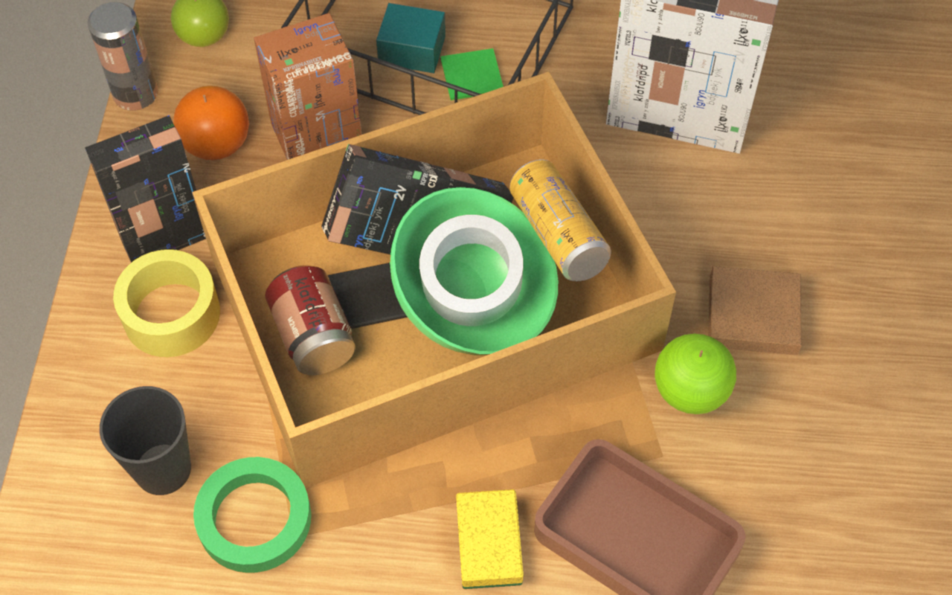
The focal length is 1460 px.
Input: Need depth of the sponge at (x=489, y=539) from the camera. (in m) Just the number.
Output: 1.40
Input: How far off is the spot at (x=408, y=96) from whoever took this picture? (in m) Just the number.
Output: 1.70
Input: Along the viewing direction, how far away is the spot at (x=265, y=78)? (in m) Just the number.
Output: 1.58
Input: What is the distance between the camera and the can at (x=559, y=220)? (in m) Just the number.
Output: 1.44
Input: What distance is the jar at (x=310, y=320) from the camera at? (in m) Just the number.
Output: 1.47
Input: Would you say the spot at (x=468, y=350) lies more than 0.9 m from where the camera is? Reply YES or NO.
Output: YES
